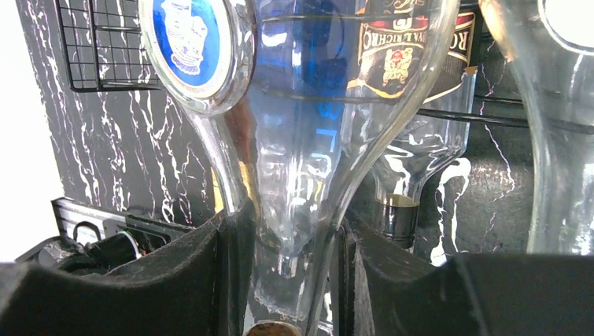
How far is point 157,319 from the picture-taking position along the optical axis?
0.207 feet

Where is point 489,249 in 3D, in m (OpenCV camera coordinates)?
(0.143, 0.060, 0.248)

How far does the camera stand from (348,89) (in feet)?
0.285

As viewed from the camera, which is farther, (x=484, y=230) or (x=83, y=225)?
(x=83, y=225)

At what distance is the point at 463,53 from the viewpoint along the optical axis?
169mm

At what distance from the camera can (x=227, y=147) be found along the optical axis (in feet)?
0.318

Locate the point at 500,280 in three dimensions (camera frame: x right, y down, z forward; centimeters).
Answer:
(2.0, 1.1, 3.3)

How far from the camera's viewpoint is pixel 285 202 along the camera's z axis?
0.100 metres

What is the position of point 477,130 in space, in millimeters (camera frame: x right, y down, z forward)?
(127, -27, 236)

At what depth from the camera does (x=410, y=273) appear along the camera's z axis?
69mm

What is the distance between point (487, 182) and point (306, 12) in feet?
0.705

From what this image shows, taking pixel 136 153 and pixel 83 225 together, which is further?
pixel 83 225

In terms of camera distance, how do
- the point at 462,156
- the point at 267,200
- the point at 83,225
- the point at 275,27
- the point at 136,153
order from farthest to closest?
the point at 83,225 > the point at 136,153 > the point at 462,156 > the point at 267,200 > the point at 275,27

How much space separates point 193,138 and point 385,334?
393 millimetres

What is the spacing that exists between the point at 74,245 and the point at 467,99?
21.23 inches

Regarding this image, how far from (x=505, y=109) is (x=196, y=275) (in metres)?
0.224

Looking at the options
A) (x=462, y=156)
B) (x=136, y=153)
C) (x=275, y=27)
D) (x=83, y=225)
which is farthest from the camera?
(x=83, y=225)

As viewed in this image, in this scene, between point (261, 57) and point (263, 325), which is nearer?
point (261, 57)

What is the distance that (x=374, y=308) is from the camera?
0.239 feet

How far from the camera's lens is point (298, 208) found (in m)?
0.101

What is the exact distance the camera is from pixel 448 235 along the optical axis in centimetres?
26.5

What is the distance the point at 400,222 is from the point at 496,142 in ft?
0.298

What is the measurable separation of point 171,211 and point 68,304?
473 millimetres
